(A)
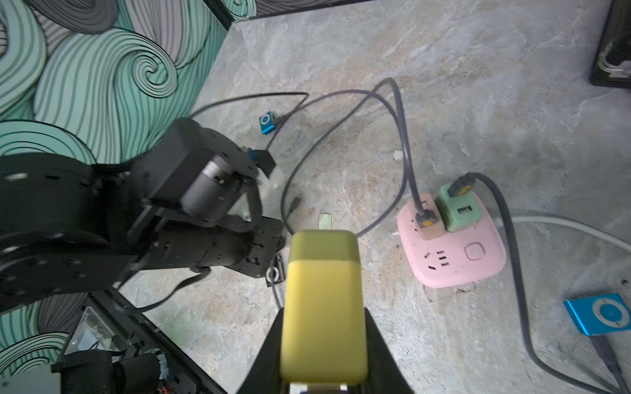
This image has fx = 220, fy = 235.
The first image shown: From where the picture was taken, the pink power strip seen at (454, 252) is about 24.7 cm away.
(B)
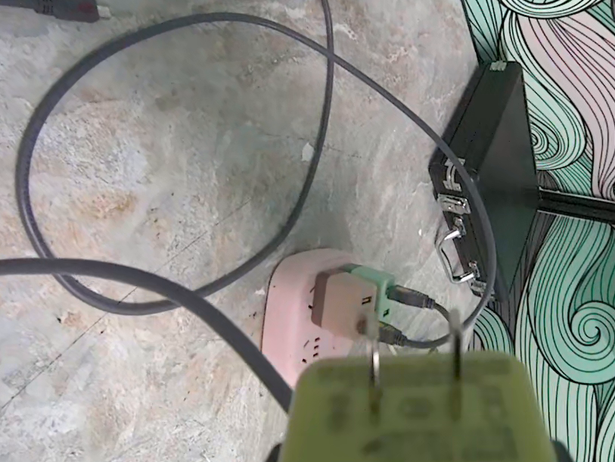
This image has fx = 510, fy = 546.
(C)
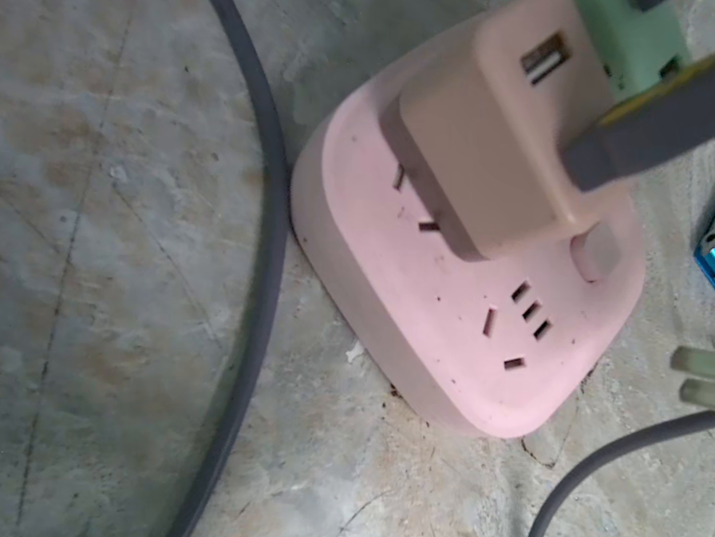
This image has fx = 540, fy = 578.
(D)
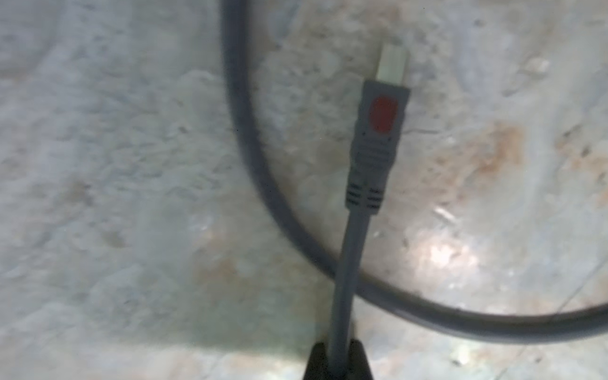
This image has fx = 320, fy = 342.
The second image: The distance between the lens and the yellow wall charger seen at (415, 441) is 8.0 cm.
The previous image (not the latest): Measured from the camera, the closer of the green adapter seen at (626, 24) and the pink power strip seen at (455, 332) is the green adapter.
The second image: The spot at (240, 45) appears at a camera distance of 36.0 cm.
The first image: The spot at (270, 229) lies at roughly 26.4 cm from the camera.
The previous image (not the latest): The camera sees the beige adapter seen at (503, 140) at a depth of 10.1 cm.
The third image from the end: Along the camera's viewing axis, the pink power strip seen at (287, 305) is 41.7 cm out.
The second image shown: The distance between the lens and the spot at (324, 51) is 41.8 cm.
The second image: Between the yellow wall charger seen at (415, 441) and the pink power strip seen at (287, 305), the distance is 33.9 cm.
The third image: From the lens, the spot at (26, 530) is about 12.3 cm away.
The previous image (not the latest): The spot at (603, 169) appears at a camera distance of 9.2 cm.
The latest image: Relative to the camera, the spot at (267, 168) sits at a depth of 8.0 cm.
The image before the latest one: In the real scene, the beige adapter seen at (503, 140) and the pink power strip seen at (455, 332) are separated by 5.1 cm, point to point.
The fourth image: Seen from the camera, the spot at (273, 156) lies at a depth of 7.9 cm.
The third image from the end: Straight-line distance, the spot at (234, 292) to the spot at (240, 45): 16.8 cm.
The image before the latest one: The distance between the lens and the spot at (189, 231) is 14.7 cm.
